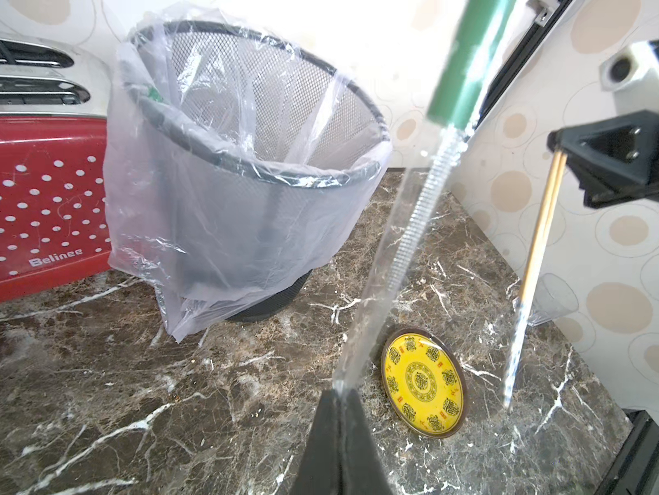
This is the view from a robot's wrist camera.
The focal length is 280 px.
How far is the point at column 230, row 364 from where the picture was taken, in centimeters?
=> That's 36.4 centimeters.
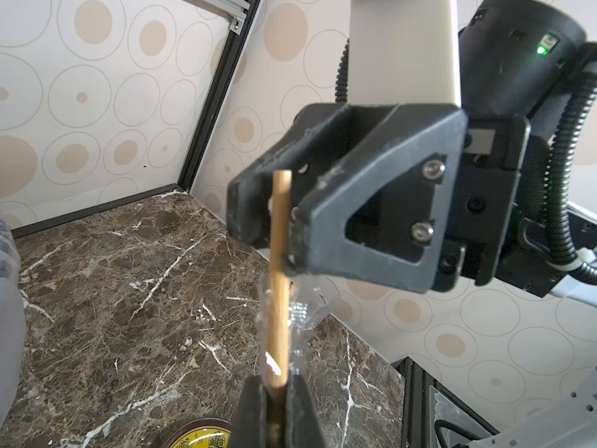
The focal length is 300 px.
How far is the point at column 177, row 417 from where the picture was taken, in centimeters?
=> That's 40.2 centimeters.
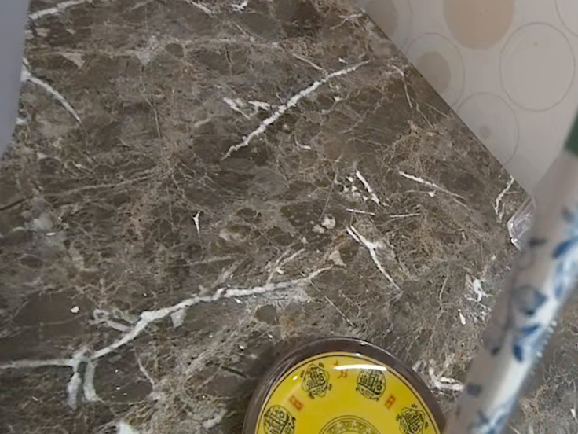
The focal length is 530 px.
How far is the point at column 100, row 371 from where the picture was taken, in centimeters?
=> That's 33.8 centimeters.
